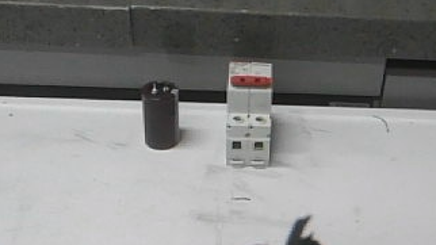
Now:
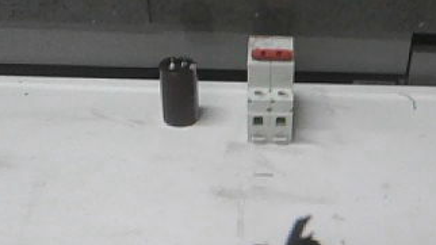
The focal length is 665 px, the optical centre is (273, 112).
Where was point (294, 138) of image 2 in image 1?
[271, 162]
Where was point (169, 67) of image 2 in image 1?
[152, 91]
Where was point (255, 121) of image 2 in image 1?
[233, 145]
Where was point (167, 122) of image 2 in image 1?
[148, 145]
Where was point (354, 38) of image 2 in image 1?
[330, 61]
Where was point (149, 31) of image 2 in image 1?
[132, 54]
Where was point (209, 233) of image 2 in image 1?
out of view
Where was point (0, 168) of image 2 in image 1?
out of view
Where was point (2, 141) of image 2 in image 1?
out of view
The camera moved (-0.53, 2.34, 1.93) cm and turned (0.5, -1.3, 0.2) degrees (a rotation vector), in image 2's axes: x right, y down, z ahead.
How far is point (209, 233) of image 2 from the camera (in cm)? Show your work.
Same point in image 1: out of view, so can't triangulate
Depth: about 43.6 cm
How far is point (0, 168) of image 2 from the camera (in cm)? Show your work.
Same point in image 1: out of view, so can't triangulate
Depth: about 48.7 cm
